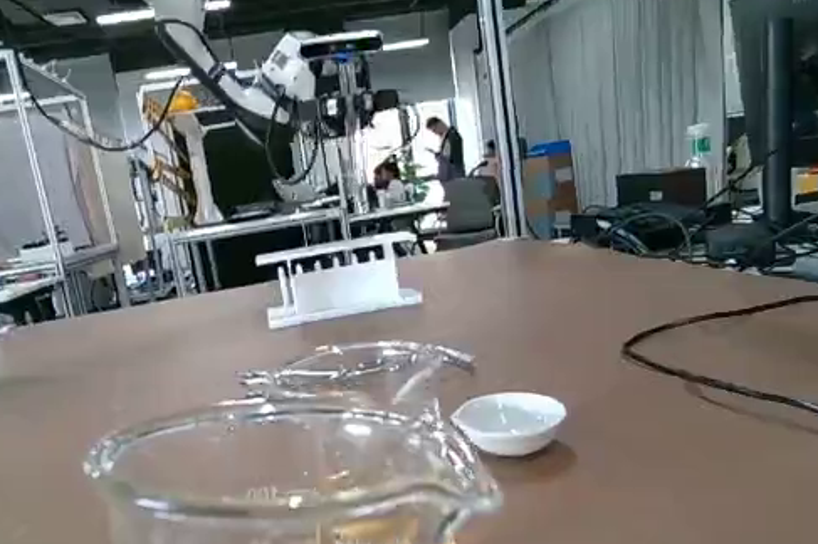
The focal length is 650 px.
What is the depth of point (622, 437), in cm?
39.9
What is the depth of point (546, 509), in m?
0.330
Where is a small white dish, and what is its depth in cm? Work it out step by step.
Position in the image: (508, 423)
Endpoints: (457, 424), (560, 424)
Span in the image = 560 - 457 = 103 px
True span ≈ 6.1 cm
Depth = focal length × true span / span in the image = 650 × 6.1 / 103 = 38.5 cm
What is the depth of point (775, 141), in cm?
102.6
